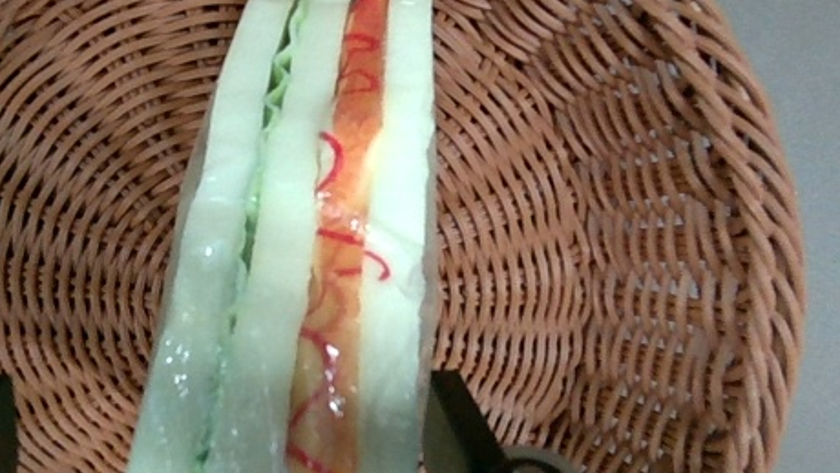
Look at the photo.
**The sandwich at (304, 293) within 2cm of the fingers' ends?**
no

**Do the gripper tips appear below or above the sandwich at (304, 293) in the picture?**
below

